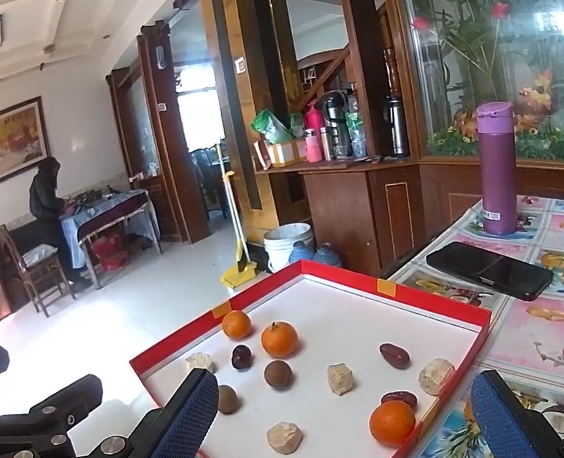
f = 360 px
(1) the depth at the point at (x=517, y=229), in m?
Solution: approx. 0.522 m
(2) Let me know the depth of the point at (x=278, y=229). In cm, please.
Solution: approx. 223.5 cm
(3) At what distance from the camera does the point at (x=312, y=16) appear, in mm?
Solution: approx. 4503 mm
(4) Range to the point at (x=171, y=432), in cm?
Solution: approx. 7.8 cm
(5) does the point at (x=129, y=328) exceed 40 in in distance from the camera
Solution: yep
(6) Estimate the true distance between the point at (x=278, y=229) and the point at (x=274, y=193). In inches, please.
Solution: approx. 9.4 in
